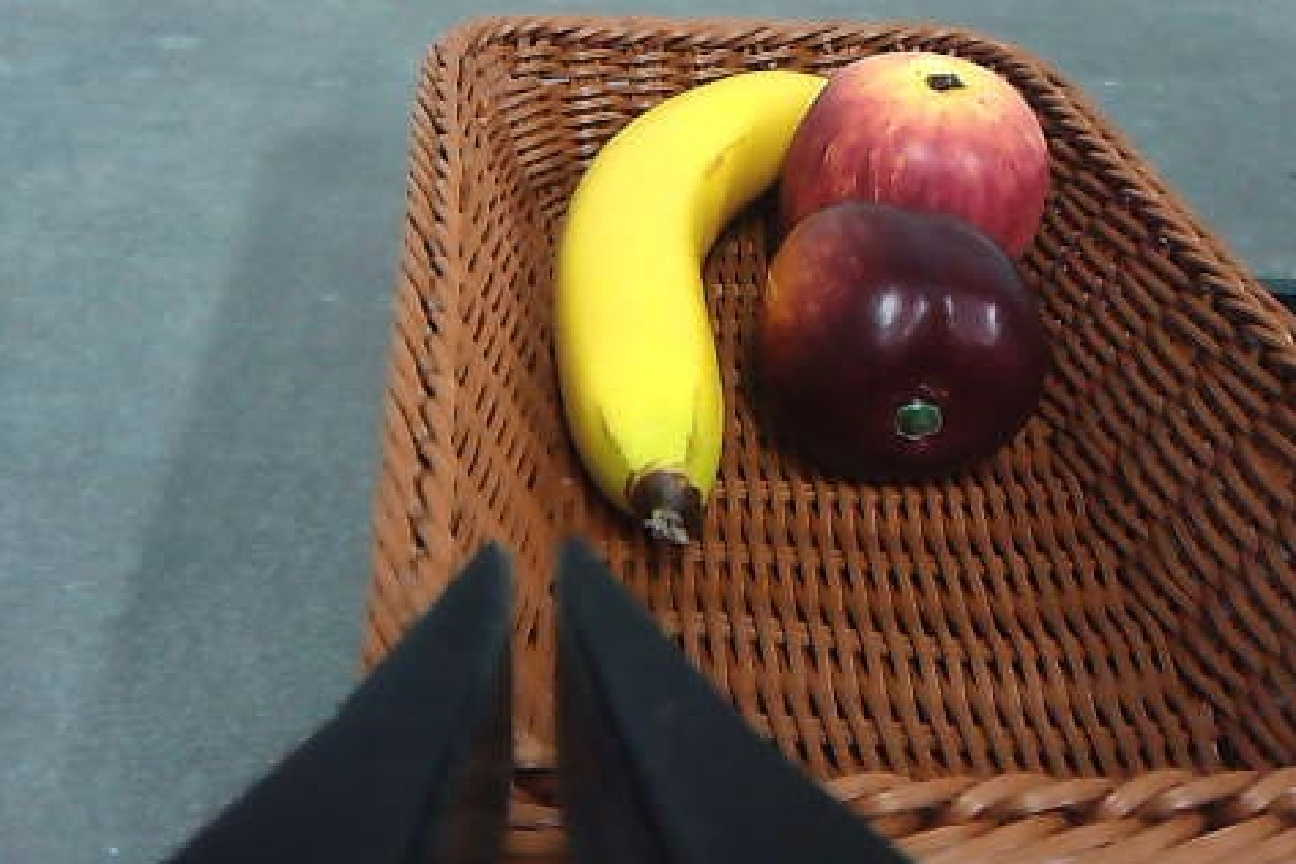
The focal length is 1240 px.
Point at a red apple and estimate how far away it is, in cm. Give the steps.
Pixel: (920, 140)
Edge pixels: (800, 127), (1051, 168)
Size in the image = sqrt((1051 - 800)**2 + (168 - 127)**2) = 254 px
True size ~ 6.4 cm
Distance = focal length * true size / size in the image = 1240 * 6.4 / 254 = 31.2 cm
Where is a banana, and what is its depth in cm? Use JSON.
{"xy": [641, 307], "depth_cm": 28.3}
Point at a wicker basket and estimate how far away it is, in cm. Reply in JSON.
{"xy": [457, 444], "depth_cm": 23.7}
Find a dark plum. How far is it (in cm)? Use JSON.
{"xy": [903, 340], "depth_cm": 26.7}
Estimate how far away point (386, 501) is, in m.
0.210
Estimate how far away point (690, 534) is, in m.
0.250
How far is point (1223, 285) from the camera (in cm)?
28.0
